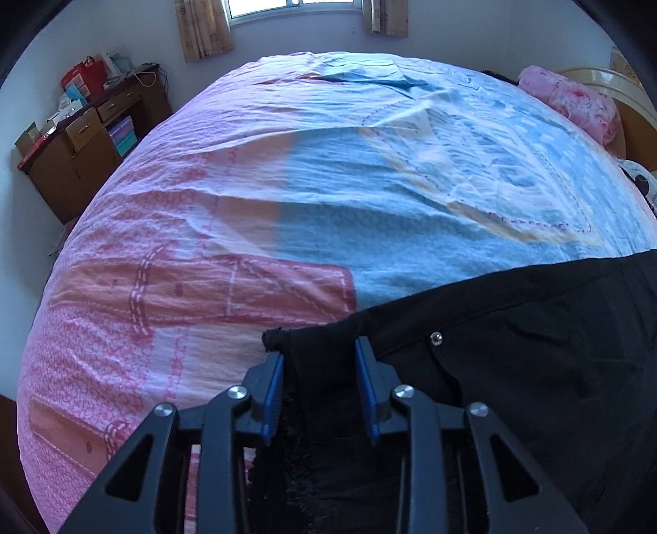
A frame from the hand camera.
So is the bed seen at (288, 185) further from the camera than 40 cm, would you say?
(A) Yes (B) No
(B)
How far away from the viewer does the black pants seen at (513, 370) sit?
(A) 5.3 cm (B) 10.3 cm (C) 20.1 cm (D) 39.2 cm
(B)
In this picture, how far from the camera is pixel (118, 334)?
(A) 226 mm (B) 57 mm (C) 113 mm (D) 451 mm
(C)
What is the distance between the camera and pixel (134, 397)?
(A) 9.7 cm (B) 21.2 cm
(A)
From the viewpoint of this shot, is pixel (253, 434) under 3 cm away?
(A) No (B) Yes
(A)
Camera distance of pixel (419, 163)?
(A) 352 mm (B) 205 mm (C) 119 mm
(B)
